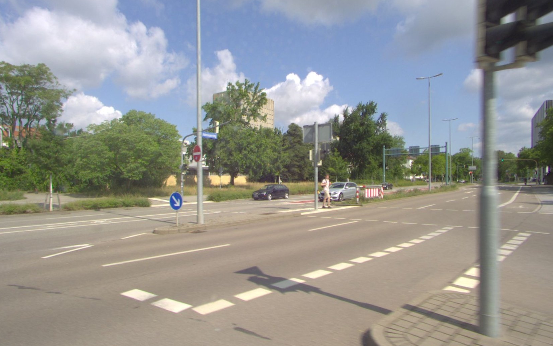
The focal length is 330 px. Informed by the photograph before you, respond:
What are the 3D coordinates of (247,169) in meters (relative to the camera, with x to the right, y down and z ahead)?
(-3.73, -0.46, 41.95)

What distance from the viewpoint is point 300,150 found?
58.5 m

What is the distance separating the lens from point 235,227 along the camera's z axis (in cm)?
1139

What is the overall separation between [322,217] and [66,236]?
935cm

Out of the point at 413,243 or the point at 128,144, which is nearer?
the point at 413,243

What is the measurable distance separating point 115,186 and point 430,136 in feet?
117

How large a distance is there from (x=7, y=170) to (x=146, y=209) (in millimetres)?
35115

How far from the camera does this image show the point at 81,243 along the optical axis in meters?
8.39

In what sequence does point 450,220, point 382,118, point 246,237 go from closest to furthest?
point 246,237 < point 450,220 < point 382,118

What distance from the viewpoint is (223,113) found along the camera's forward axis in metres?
43.7

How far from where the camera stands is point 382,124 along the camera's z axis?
255 feet

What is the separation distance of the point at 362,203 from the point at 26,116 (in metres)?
47.9

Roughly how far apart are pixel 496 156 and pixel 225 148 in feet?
128

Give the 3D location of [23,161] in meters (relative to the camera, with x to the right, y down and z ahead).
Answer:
(-34.92, -1.49, 44.15)

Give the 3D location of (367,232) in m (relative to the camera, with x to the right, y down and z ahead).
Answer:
(2.68, 1.68, 9.80)

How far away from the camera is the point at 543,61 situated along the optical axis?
2891mm

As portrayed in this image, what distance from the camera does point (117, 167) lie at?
1268 inches

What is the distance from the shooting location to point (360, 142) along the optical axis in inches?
2960

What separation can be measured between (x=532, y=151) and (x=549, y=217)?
85805 millimetres

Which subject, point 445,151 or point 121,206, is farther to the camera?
point 445,151

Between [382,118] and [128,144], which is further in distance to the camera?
[382,118]

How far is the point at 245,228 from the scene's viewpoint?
11.1 meters

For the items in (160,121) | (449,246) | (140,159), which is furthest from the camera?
(160,121)
